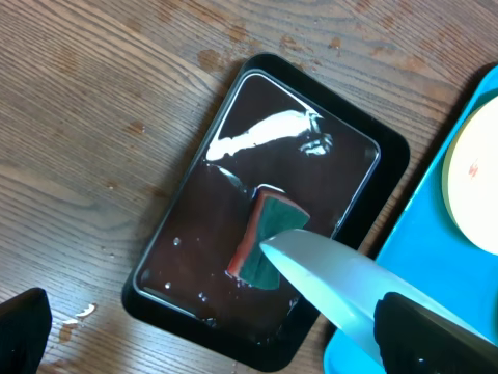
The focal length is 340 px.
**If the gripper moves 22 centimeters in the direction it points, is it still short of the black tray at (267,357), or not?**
No

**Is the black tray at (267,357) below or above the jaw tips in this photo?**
Below

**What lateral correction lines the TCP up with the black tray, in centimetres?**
Right: 5.7 centimeters

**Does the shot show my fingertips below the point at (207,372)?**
No

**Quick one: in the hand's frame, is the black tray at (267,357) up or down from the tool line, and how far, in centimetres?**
Down: 25.0 centimeters

